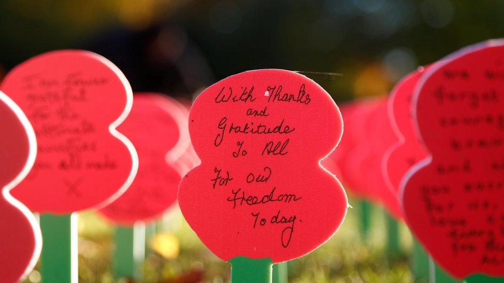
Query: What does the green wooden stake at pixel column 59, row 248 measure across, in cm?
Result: approximately 2.9 cm
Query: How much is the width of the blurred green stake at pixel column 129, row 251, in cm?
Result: approximately 3.0 cm
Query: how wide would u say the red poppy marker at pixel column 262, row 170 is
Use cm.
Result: approximately 10.7 cm
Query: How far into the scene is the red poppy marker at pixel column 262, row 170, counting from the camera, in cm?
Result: approximately 57.7 cm
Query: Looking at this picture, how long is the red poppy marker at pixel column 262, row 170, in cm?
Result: approximately 15.2 cm
